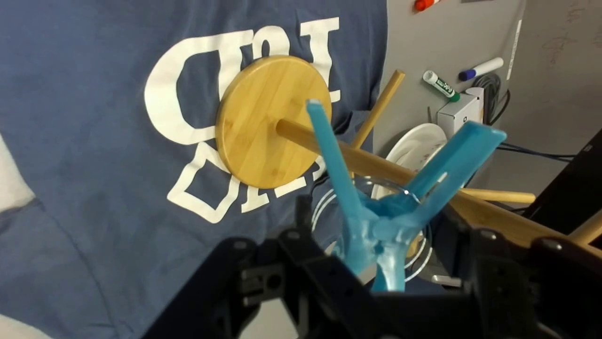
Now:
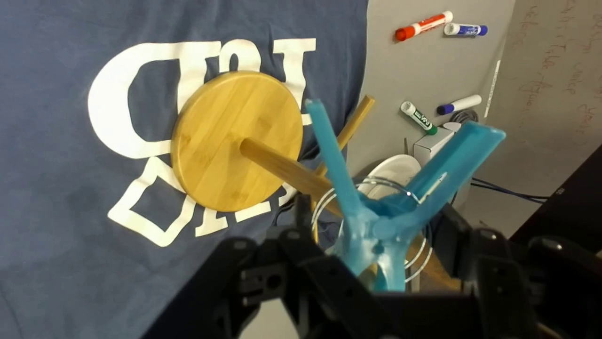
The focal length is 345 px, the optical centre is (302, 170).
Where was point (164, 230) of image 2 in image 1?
[215, 208]
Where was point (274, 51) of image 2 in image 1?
[301, 33]
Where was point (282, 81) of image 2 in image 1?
[310, 62]
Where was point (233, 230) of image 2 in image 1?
[274, 204]
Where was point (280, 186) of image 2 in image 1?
[313, 162]
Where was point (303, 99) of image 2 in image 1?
[330, 77]
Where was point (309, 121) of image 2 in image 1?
[337, 98]
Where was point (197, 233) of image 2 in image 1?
[243, 210]
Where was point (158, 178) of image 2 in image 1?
[207, 161]
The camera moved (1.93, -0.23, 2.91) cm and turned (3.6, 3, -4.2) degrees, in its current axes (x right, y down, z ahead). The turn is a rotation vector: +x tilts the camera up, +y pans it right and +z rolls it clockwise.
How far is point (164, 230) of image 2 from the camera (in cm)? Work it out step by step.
Match in image 1: (215, 208)
Lens distortion: small
Without the rotation = (215, 208) rotated by (-3.6, -3, 4.2) degrees = (191, 224)
Parallax in x = 191 - 164 = 27 px
Pixels from centre = 191 - 302 = -111 px
Depth = (focal length · move right - pixels from centre · move ahead) / parallax = (345 · 1.93 - (-111) · 2.91) / 27 = (665.85 - (-323.01)) / 27 = 988.86 / 27 = 36.6 cm
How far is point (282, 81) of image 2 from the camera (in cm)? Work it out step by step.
Match in image 1: (310, 62)
Lens distortion: small
Without the rotation = (310, 62) rotated by (-3.6, -3, 4.2) degrees = (299, 86)
Parallax in x = 299 - 282 = 17 px
Pixels from centre = 299 - 302 = -3 px
Depth = (focal length · move right - pixels from centre · move ahead) / parallax = (345 · 1.93 - (-3) · 2.91) / 17 = (665.85 - (-8.73)) / 17 = 674.58 / 17 = 39.7 cm
